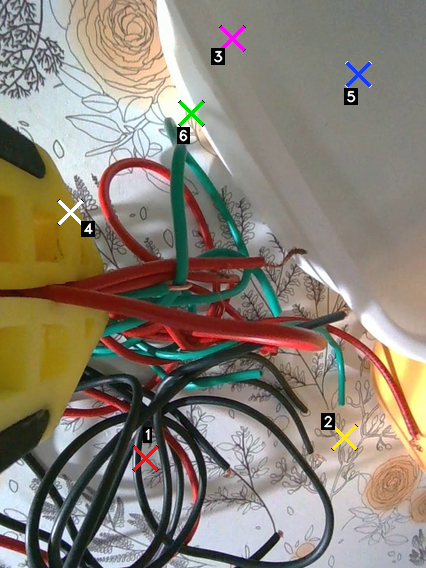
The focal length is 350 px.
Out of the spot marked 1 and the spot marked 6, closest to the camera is the spot marked 6.
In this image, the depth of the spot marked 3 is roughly 0.118 metres.
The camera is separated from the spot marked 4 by 0.073 metres.
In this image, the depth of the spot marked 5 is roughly 0.133 metres.
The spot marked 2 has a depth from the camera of 0.185 metres.
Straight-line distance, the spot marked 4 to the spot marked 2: 0.179 metres.
